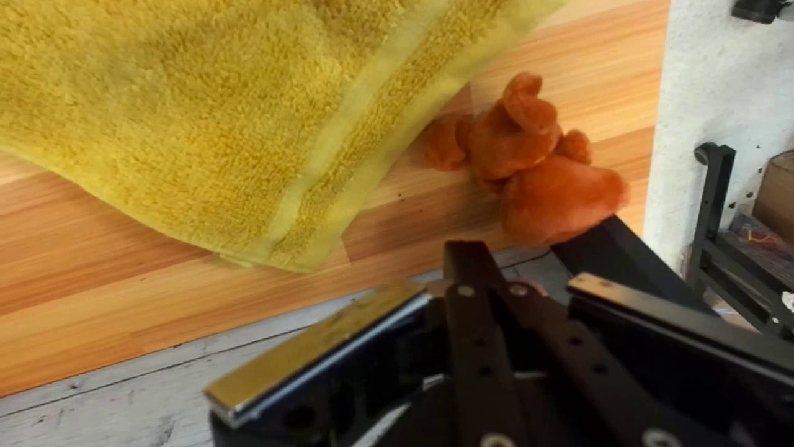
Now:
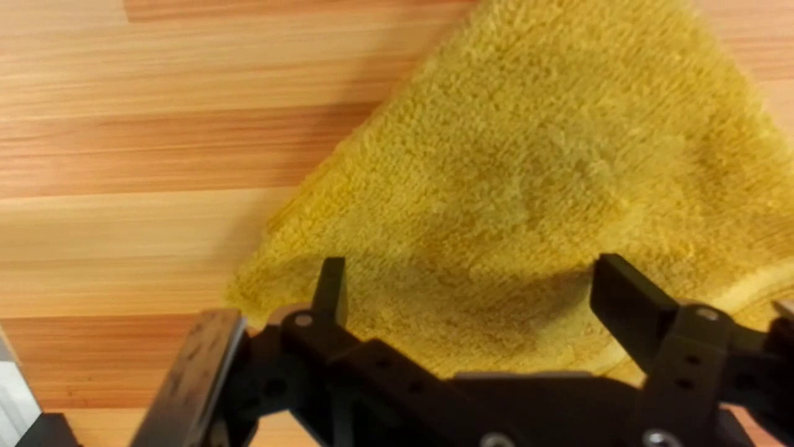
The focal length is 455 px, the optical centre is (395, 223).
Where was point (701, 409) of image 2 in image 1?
on the gripper
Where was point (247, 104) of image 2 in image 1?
out of view
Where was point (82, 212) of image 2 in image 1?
out of view
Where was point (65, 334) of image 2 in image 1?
out of view
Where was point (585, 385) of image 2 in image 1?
on the gripper
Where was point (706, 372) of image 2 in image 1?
on the gripper
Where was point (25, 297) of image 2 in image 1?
out of view
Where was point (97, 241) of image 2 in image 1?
out of view
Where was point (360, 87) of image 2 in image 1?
out of view
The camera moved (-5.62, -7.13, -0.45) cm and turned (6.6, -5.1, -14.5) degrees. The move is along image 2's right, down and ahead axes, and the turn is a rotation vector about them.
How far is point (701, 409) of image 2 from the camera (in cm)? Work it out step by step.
Same point in image 1: it moves with the camera, so can't triangulate
Depth ~ 7.6 cm
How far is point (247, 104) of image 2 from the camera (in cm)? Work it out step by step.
Same point in image 1: out of view, so can't triangulate
Depth ~ 16.1 cm
